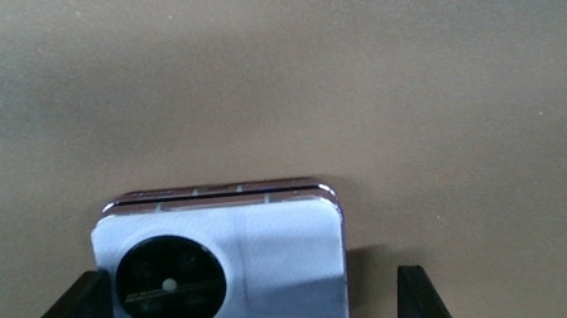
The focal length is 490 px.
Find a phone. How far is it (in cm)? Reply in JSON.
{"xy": [229, 273], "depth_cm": 13.8}
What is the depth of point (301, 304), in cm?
14.1
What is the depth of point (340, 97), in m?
0.146
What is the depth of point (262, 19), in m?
0.140
